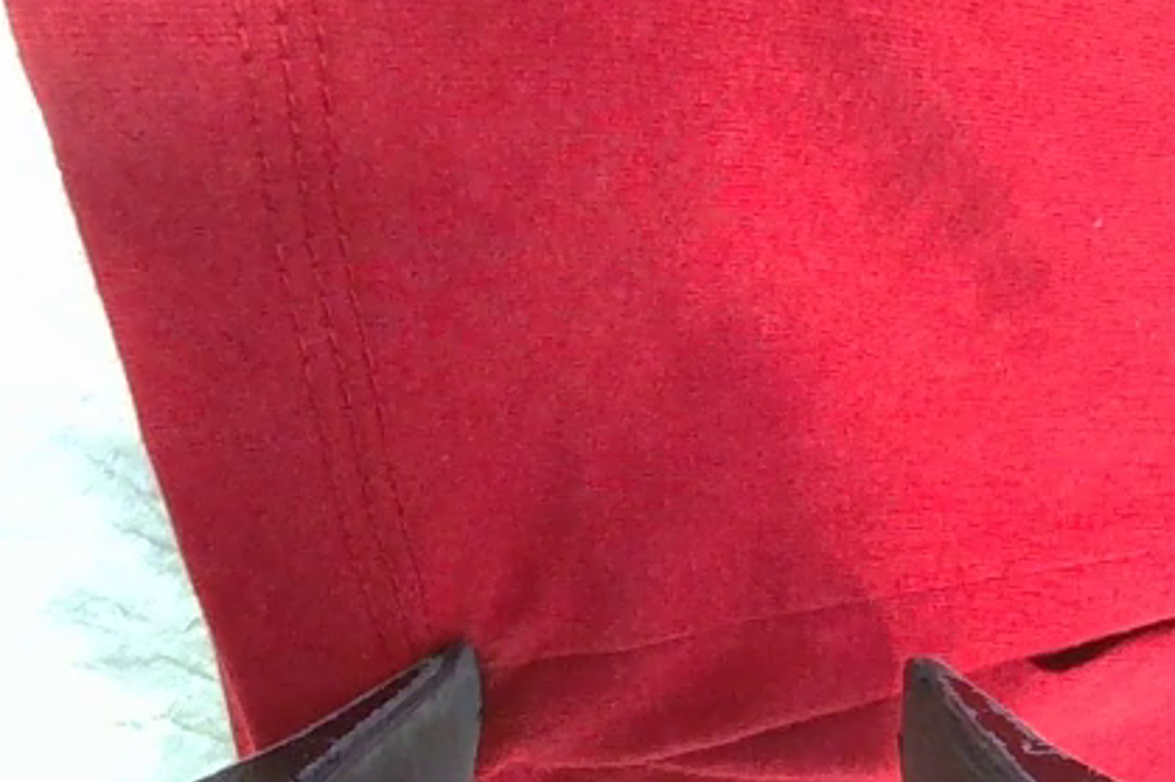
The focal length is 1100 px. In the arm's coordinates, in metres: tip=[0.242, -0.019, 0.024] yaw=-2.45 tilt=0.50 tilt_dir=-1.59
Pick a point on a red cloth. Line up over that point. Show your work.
Red cloth: at (710, 290)
Going straight down, the gripper lands at: (673, 657)
Error right in the image ≈ 0.007 m
Error up in the image ≈ 0.050 m
Image right, in the arm's axes = (cos(yaw), sin(yaw)) = (cos(-2.45), sin(-2.45)) = (-0.770, -0.638)
Image up, in the arm's axes = (-sin(yaw), cos(yaw)) = (0.638, -0.770)
Move = error right · image right + error up · image up = 0.007 · (-0.770, -0.638) + 0.050 · (0.638, -0.770) = (0.027, -0.043) m
Goal = tip + move = (0.242, -0.019) + (0.027, -0.043) = (0.269, -0.062) m
Distance to move = √(0.027² + (-0.043)²) = 0.051 m
Lined up before moving (within 0.02 m)? 0.051 ≥ 0.02, so no
